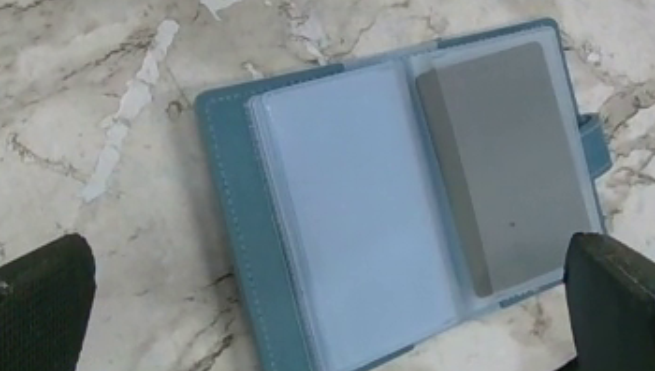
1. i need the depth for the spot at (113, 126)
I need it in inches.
Roughly 10.0 inches.
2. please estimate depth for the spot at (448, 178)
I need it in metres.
Roughly 0.290 metres.
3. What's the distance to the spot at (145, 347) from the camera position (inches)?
Roughly 10.1 inches.
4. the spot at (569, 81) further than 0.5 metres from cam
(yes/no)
No.
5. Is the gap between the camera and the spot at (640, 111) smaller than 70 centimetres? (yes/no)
Yes.
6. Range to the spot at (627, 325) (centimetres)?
Roughly 11.7 centimetres.
